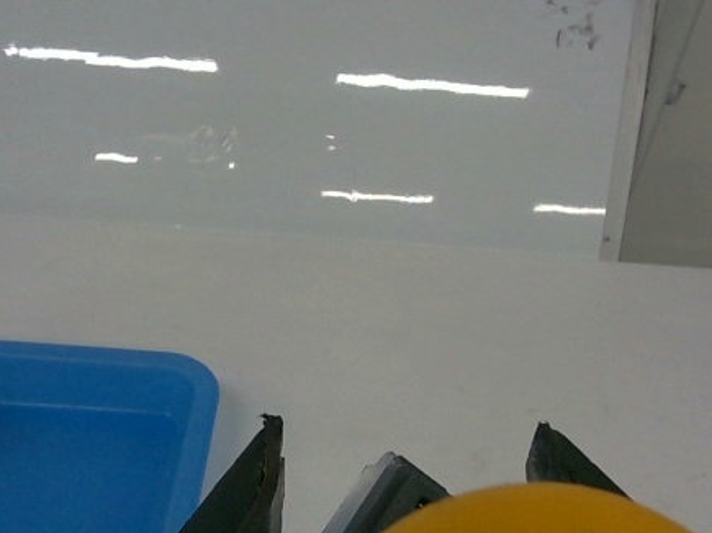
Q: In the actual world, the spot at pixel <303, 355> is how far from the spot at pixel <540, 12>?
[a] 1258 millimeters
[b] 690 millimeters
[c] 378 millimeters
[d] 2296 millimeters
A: c
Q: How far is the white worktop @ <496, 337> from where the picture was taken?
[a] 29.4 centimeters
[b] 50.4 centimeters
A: b
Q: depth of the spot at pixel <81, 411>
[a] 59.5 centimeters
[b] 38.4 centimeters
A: b
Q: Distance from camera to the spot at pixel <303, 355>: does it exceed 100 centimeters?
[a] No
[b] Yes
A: a
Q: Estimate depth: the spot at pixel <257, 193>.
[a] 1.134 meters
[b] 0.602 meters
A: b
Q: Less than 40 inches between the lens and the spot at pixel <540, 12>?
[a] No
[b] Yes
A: b
